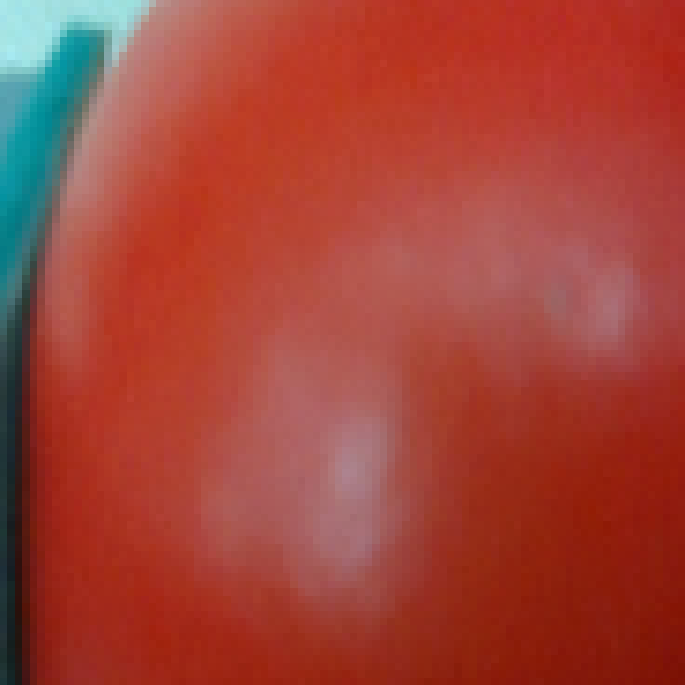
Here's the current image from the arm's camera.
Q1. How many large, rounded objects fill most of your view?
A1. Just one

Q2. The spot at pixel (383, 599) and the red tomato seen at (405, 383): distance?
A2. About 0.3 inches

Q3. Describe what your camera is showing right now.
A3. A close-up, slightly blurry view of a shiny, smooth red rounded object that looks like a tomato, with a teal strip and a pale background at the upper left.

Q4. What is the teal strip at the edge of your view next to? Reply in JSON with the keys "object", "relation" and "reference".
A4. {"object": "teal strip", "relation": "next to", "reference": "red rounded object"}

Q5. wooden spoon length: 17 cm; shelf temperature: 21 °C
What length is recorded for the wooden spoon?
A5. The wooden spoon's recorded length is 17 cm.

